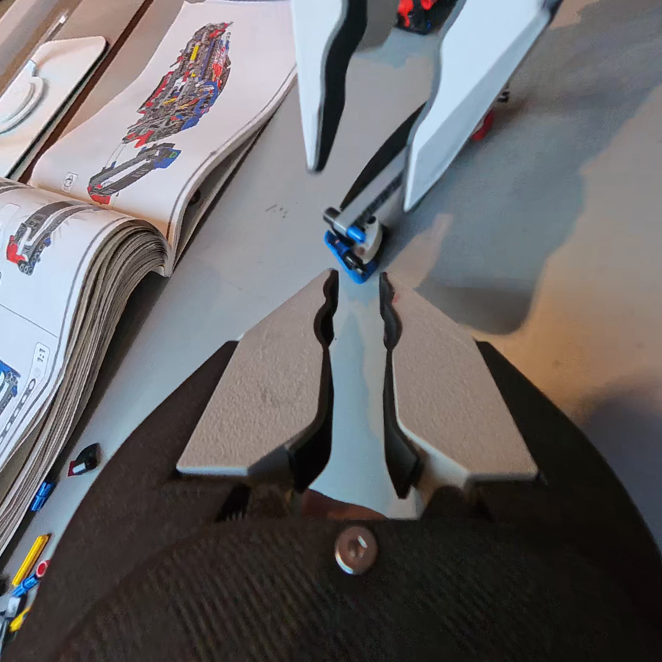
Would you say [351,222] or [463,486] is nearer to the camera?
[463,486]

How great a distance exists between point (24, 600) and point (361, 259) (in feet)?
0.790

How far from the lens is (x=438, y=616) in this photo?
1.80 inches

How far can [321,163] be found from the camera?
0.133 metres

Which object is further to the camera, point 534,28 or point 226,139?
point 226,139

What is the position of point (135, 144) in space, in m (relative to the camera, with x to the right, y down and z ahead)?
(-0.151, -0.148, 0.275)

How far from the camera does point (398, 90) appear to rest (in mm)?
216

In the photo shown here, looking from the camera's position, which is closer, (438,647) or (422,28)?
(438,647)

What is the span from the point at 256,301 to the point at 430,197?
115 millimetres

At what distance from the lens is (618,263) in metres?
0.138

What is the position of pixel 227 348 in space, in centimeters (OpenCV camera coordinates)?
(-2.7, 0.4, 9.5)

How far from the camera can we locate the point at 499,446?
67 mm

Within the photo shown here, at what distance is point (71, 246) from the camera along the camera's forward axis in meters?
0.203

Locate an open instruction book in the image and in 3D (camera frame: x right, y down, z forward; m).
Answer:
(80, 251), at (-0.135, -0.045, 0.200)

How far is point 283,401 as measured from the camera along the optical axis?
8.0 centimetres

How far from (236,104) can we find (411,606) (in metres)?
0.320

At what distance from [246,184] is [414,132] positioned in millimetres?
167

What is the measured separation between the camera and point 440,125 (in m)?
0.099
